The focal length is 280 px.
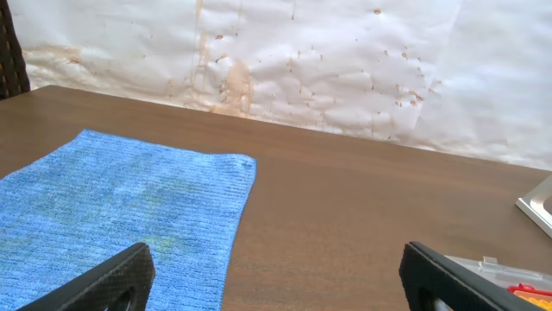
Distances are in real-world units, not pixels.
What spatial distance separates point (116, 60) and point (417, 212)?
651 millimetres

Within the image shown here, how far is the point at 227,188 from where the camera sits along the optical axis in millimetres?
398

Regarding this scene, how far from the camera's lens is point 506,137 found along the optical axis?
23.73 inches

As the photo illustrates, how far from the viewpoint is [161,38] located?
569 mm

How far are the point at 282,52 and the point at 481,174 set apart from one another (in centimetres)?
47.0

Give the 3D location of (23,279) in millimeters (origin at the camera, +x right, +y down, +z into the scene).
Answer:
(-218, 109, 246)

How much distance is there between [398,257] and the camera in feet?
1.096

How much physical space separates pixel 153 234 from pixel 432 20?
0.583 meters

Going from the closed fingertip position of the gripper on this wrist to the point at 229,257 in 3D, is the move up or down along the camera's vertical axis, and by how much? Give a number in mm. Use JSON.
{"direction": "down", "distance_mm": 73}

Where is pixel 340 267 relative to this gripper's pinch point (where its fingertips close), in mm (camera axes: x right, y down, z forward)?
(78, 87, 213)

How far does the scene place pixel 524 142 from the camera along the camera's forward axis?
1.981ft

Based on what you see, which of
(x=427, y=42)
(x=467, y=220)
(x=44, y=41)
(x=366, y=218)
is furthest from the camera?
(x=44, y=41)

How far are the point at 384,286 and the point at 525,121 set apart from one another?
54.9 centimetres

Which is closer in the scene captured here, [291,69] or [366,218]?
[366,218]

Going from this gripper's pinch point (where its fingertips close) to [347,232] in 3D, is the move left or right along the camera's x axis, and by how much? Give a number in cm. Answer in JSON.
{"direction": "right", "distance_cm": 9.9}

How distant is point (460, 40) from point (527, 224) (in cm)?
34.0

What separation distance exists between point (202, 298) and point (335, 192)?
0.251 m

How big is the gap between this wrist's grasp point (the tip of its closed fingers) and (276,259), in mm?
224

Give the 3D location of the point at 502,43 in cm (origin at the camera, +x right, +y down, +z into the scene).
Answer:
(43.7, -21.2, 52.0)

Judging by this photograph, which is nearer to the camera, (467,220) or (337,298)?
(337,298)

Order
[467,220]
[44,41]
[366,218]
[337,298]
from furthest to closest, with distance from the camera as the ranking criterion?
1. [44,41]
2. [467,220]
3. [366,218]
4. [337,298]

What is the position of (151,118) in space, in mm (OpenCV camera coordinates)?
(-237, -75, 560)

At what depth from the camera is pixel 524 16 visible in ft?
1.637

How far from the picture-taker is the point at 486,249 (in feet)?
1.208

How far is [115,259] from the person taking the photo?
83 mm

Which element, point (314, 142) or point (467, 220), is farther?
point (314, 142)

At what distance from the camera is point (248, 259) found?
0.988 feet
